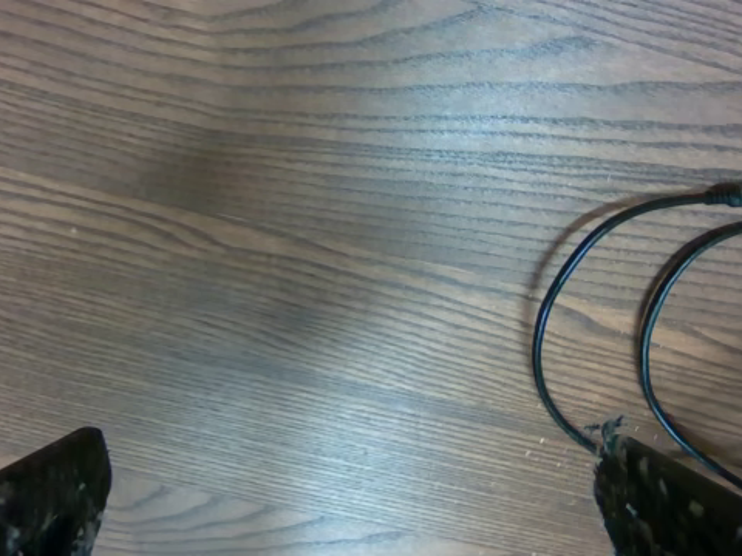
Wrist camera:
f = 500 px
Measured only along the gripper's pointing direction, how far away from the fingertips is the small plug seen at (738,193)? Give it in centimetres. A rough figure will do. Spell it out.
Seventeen centimetres
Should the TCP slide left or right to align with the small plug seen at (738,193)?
Right
